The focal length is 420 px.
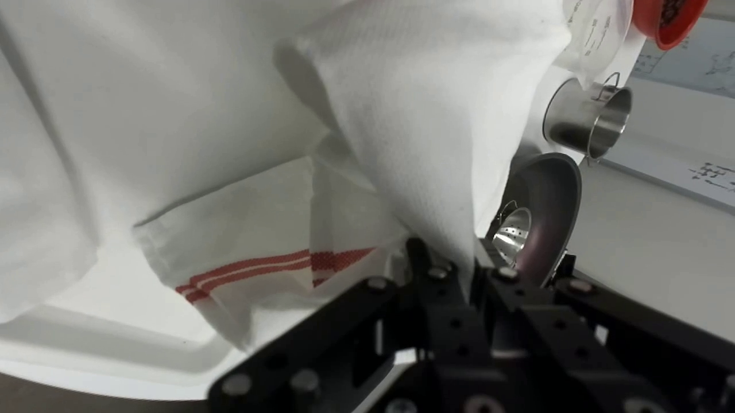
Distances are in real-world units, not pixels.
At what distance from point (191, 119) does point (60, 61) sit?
0.230 ft

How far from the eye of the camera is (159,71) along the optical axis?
234 millimetres

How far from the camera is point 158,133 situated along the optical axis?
0.817 feet

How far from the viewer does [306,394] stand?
8.6 cm

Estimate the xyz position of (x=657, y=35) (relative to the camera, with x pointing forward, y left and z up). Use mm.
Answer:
(543, -373, 222)

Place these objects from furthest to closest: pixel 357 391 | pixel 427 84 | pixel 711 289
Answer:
pixel 711 289 > pixel 427 84 > pixel 357 391

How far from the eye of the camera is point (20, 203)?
19.8cm

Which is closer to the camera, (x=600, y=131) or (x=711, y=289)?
(x=600, y=131)

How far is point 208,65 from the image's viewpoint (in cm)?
25.0

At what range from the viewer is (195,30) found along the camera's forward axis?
0.237 metres

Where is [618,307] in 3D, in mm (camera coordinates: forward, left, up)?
(112, -67, -27)

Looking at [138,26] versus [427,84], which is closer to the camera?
[427,84]

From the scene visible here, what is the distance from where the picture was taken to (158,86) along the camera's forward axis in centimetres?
23.7

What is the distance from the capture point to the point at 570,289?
120 mm

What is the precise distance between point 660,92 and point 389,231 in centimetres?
183.5

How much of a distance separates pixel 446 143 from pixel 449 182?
14 mm

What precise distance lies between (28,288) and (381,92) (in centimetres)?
20.7

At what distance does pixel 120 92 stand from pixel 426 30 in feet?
0.564

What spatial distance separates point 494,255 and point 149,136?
0.679 ft

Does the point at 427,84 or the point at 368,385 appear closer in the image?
the point at 368,385

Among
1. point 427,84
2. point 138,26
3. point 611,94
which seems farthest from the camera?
point 611,94

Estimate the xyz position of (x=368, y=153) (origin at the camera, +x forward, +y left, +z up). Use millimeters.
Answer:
(152, 0, 20)

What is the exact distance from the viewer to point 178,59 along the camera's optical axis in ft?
0.780
